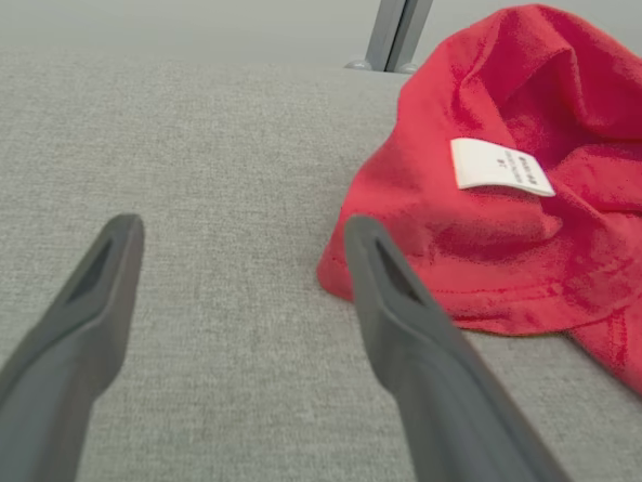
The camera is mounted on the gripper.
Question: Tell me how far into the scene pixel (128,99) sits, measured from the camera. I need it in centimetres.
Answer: About 28.4 cm

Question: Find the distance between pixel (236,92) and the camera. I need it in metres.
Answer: About 0.315 m

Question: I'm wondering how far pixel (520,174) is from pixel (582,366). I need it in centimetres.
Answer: About 7.2 cm

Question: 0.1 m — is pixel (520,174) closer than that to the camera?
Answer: Nope

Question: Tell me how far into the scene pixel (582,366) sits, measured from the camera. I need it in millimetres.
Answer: About 200 mm

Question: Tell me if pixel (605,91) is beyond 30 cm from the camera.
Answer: Nope

